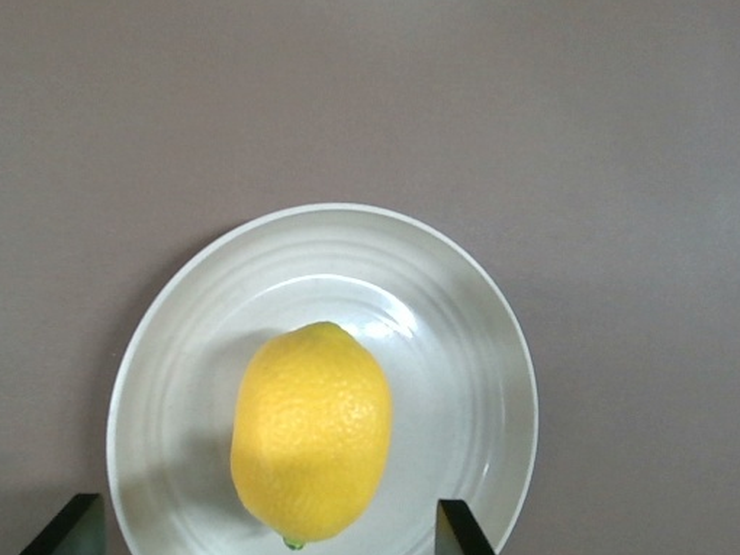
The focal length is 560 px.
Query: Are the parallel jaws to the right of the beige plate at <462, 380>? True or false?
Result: False
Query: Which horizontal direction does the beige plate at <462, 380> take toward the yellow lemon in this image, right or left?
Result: left
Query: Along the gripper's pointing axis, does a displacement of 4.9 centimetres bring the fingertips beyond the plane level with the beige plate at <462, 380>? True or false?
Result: False
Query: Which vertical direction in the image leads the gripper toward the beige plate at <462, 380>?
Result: up
